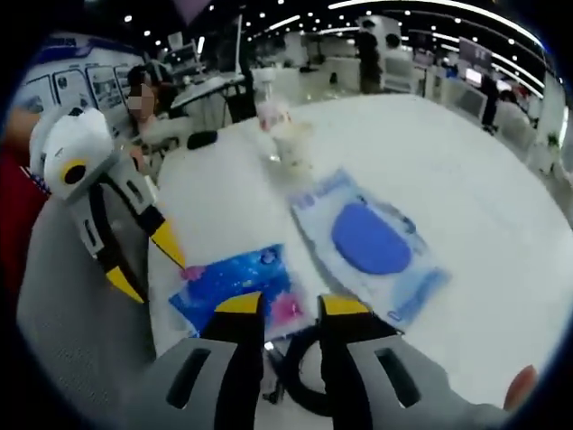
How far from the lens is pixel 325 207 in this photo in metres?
0.251

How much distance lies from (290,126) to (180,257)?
0.803ft

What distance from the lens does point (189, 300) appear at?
6.43 inches

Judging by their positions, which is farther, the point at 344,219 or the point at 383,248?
the point at 344,219

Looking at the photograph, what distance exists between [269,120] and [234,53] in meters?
0.457

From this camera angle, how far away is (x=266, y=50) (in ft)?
11.097

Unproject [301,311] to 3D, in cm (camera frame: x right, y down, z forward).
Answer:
(1.5, 9.6, 17.3)

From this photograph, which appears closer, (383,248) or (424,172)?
(383,248)

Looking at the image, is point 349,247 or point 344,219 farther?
point 344,219

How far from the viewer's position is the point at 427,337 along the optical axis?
125mm

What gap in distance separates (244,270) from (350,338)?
149 millimetres

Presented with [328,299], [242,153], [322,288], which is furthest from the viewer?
[242,153]

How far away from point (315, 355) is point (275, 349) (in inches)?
1.50

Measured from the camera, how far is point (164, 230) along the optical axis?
0.151 metres

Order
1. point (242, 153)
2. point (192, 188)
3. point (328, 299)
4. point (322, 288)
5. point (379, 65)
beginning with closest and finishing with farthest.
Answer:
point (328, 299)
point (322, 288)
point (192, 188)
point (242, 153)
point (379, 65)

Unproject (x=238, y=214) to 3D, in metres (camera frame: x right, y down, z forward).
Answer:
(-0.070, -0.001, 0.277)

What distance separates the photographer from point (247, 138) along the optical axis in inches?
17.81

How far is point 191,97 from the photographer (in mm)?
492

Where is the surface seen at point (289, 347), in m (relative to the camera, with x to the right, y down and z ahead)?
(0.002, 0.125, 0.150)

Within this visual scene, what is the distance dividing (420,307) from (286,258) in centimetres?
15.6

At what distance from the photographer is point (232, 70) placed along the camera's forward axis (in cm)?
52.0

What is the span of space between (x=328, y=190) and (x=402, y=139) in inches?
11.28

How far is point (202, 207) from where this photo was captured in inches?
11.77
